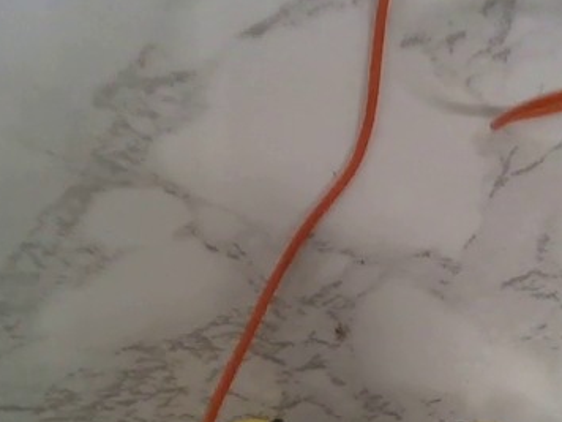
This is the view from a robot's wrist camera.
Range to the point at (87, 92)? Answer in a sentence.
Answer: The picture puts the point at (87, 92) at a depth of 110 millimetres.
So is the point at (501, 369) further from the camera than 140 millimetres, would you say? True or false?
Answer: false
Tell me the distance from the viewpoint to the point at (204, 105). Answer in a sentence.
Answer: Along the camera's viewing axis, the point at (204, 105) is 111 millimetres out.
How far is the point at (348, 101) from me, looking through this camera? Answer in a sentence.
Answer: The point at (348, 101) appears at a camera distance of 112 millimetres.
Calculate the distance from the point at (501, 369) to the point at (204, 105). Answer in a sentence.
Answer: In the real scene, the point at (501, 369) and the point at (204, 105) are separated by 72 millimetres, point to point.
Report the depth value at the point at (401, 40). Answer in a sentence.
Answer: From where the picture was taken, the point at (401, 40) is about 113 millimetres away.
